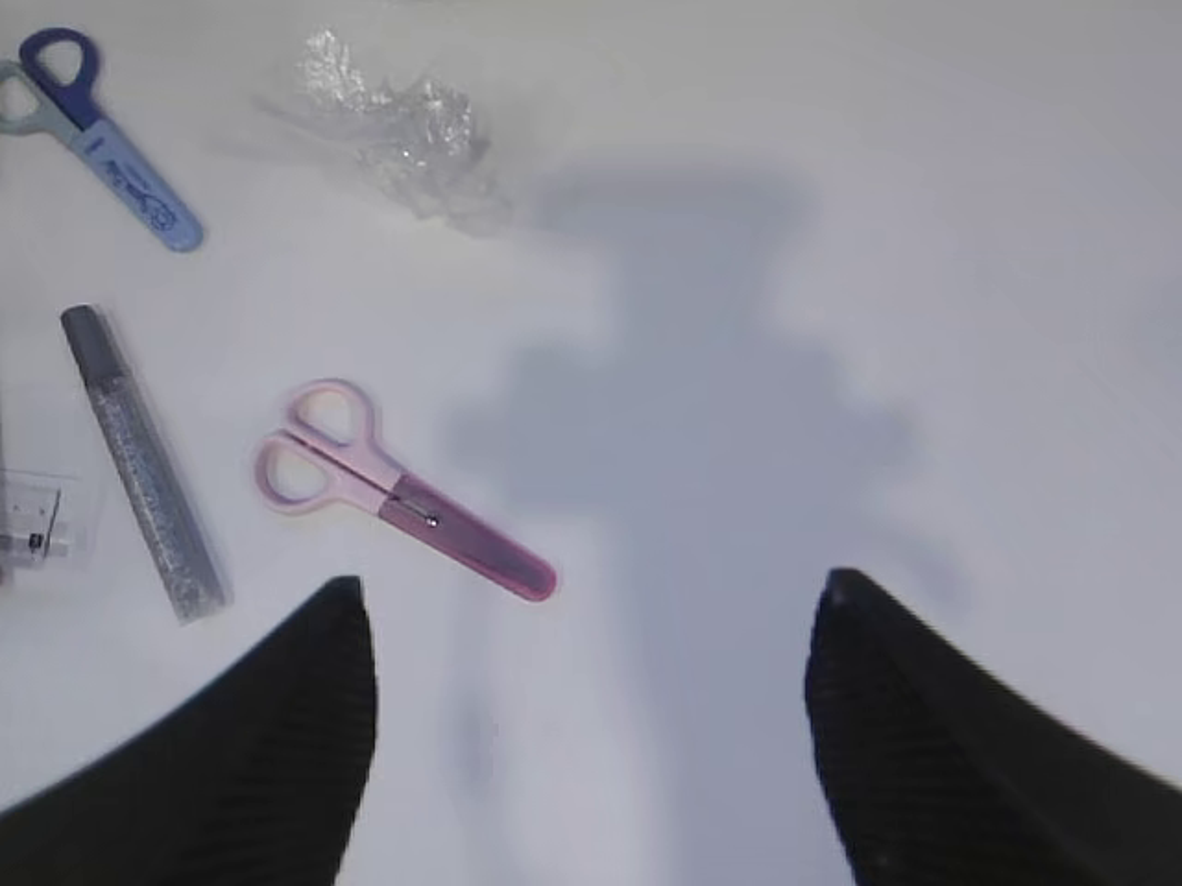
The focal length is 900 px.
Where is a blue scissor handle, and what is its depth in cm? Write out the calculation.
Position in the image: (71, 96)
Edge pixels: (47, 95), (95, 47)
Size in the image = sqrt((95 - 47)^2 + (95 - 47)^2) = 68 px
Physical size: about 2.8 cm
Depth = focal length * physical size / size in the image = 900 * 2.8 / 68 = 37.1 cm
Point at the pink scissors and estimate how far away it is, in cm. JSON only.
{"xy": [362, 478], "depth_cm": 33.6}
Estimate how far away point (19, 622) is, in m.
0.339
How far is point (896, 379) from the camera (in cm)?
33.0
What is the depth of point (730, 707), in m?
0.313
